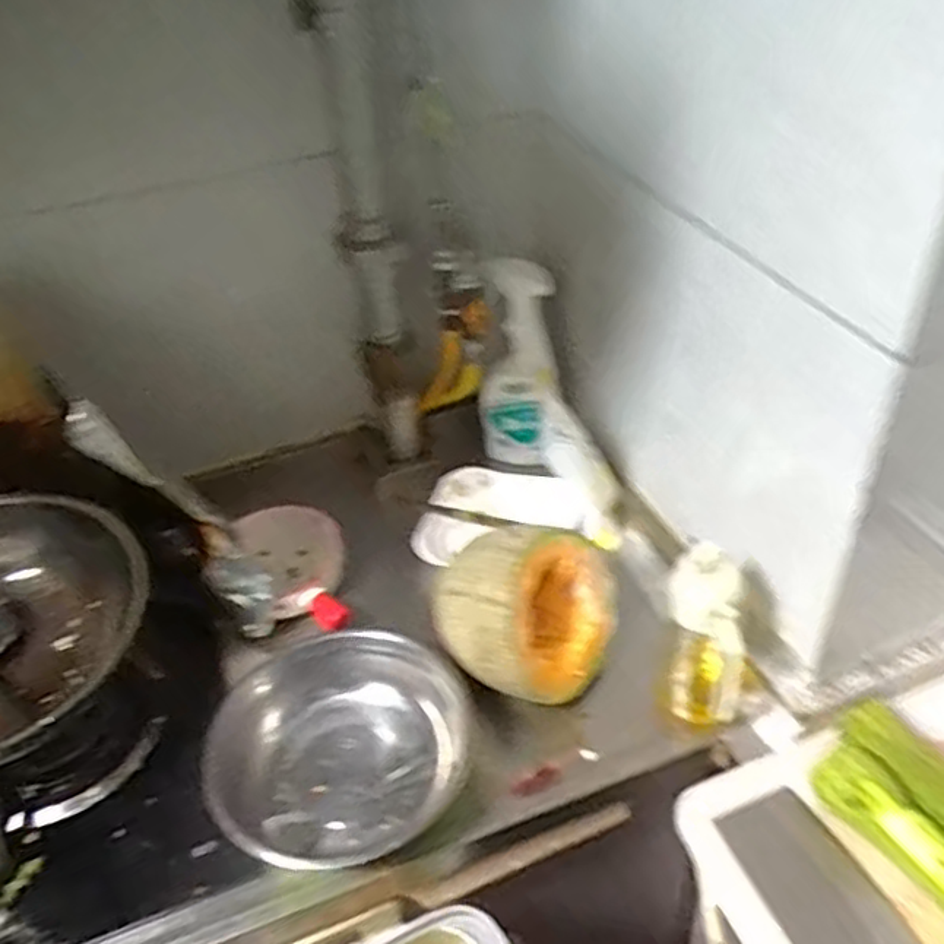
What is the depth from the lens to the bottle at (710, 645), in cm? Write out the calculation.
Opposite edges: (703, 541), (706, 727)
Real span across the line of sight: about 17.3 cm
Span in the image = sqrt((706 - 703)^2 + (727 - 541)^2) = 186 px
Focal length: about 880 px
Depth = focal length * real span / span in the image = 880 * 17.3 / 186 = 81.8 cm
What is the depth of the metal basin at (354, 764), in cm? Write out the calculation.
Opposite edges: (202, 749), (473, 749)
Real span across the line of sight: about 25.5 cm
Span in the image = 473 - 202 = 271 px
Depth = focal length * real span / span in the image = 880 * 25.5 / 271 = 82.8 cm
